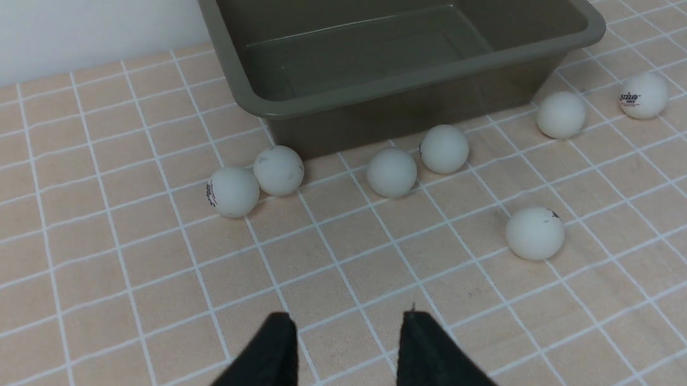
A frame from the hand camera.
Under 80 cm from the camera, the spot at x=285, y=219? Yes
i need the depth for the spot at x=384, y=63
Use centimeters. 56.6 cm
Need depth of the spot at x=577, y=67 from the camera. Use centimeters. 57.2 cm
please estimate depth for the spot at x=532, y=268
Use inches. 16.7 in
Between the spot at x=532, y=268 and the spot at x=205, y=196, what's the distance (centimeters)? 25.9 cm
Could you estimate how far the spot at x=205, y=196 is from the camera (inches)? 18.1 in
